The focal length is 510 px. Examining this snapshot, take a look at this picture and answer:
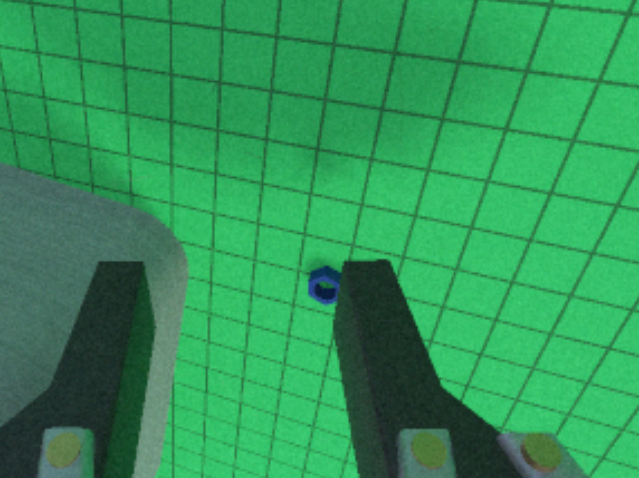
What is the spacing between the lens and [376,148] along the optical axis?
130 mm

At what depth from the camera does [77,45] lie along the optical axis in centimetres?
12.5

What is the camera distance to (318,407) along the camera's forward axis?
0.627 ft

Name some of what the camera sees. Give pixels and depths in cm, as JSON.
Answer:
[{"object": "nut", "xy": [320, 289], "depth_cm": 15.8}]

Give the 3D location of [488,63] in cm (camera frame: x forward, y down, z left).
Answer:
(11.4, -3.9, -3.6)

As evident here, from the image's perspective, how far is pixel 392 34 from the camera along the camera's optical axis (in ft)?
0.37

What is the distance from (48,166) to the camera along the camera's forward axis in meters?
0.15

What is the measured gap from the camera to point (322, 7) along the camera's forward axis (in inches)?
4.39

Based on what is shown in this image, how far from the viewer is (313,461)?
20.9 cm

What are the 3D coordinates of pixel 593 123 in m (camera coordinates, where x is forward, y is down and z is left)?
(0.119, -0.026, -0.058)

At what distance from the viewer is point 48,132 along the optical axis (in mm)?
143
